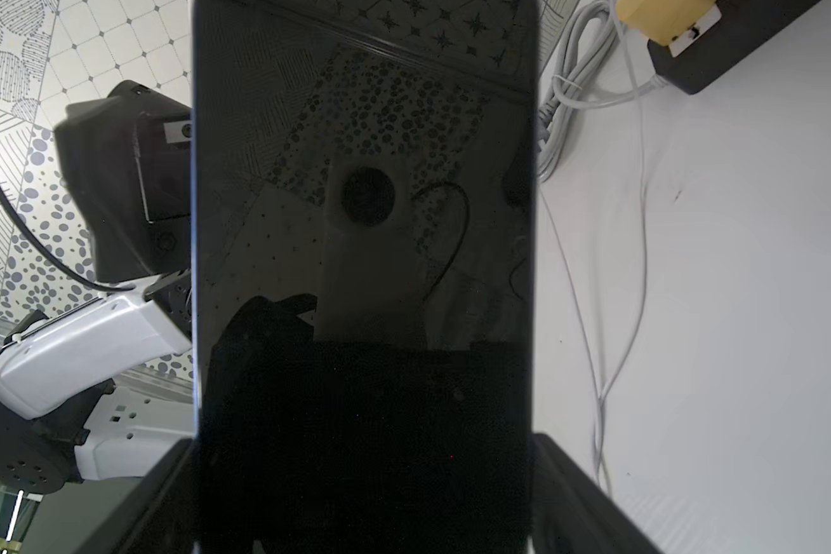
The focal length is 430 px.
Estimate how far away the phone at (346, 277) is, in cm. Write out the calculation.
True size ≈ 6.8 cm
Edge pixels: (194, 277), (532, 277)
Size in pixels = 532 - 194 = 338 px
Depth = focal length × true size / size in pixels = 430 × 6.8 / 338 = 8.7 cm
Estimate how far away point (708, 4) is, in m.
0.292
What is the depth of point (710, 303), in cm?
25.5
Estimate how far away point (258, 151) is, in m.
0.085
